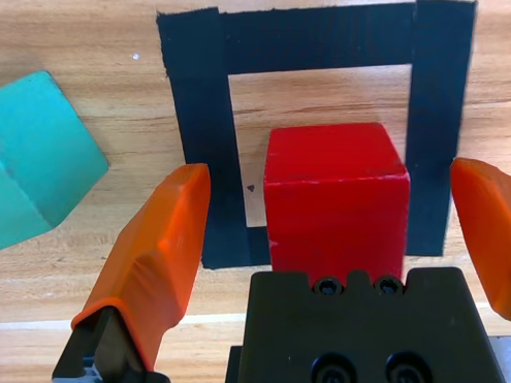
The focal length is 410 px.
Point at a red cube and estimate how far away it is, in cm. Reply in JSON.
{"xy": [338, 179], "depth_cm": 10.5}
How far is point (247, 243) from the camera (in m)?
0.167
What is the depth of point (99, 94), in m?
0.139
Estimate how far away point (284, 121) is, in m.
0.145
